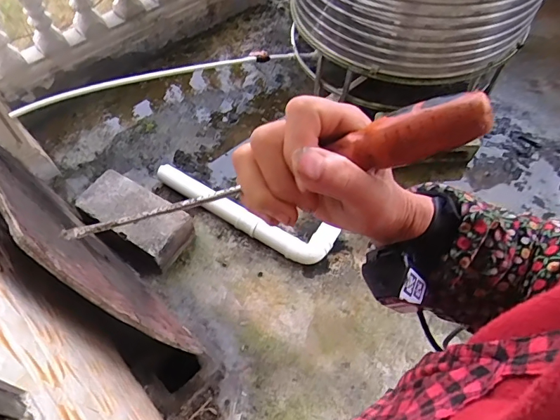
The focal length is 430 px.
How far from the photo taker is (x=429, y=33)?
144.0cm

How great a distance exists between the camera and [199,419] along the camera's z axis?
127.2 centimetres

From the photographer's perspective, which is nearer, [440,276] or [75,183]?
[440,276]

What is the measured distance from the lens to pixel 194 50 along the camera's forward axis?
2161mm

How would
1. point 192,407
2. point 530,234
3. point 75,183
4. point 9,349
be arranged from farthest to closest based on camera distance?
point 75,183 > point 192,407 > point 9,349 > point 530,234

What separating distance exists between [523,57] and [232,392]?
178.7cm

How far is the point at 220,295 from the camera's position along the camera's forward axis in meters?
1.485

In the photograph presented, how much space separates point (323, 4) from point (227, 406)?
1375 millimetres

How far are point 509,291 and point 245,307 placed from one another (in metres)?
1.177

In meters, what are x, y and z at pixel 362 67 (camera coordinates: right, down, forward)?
(0.301, -0.527, 1.611)

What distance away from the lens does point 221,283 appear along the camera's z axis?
149.9 centimetres

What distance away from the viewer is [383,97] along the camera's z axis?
1817mm

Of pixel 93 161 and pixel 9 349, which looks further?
pixel 93 161

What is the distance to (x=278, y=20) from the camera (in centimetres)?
216.3

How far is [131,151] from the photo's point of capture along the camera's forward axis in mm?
1853

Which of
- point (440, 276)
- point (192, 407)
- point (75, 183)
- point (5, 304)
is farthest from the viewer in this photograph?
point (75, 183)

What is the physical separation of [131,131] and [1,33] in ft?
1.948

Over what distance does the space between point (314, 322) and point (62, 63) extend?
1552 millimetres

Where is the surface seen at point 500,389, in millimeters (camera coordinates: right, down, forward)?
(117, 95, 235)

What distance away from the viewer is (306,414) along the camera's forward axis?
1.306 metres

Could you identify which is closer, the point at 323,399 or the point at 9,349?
the point at 9,349

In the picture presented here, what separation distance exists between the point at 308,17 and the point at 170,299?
115.8 cm

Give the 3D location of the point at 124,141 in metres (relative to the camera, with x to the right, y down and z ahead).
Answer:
(-0.691, -0.303, 1.890)
